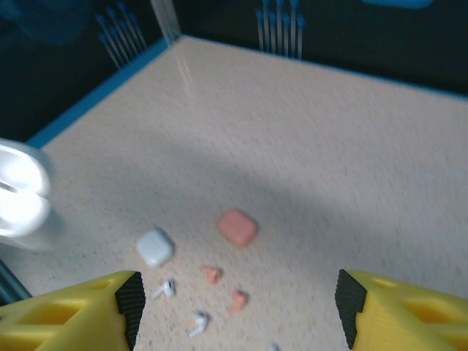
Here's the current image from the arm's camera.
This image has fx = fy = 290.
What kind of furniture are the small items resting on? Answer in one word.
Table

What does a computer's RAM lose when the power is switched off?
Its stored data

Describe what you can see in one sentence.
Between two yellow gripper fingers with dark tips, a speckled table with a blue edge holds a white and a salmon-coloured rounded case, with small white and salmon pieces that look like earbuds lying nearby.

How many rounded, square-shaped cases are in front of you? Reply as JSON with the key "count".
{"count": 2}

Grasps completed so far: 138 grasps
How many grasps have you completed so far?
138 grasps

How far must you still advance to be level with the closed salmon case at pixel (x=237, y=227) (centimeters)?
28.4 cm or so.

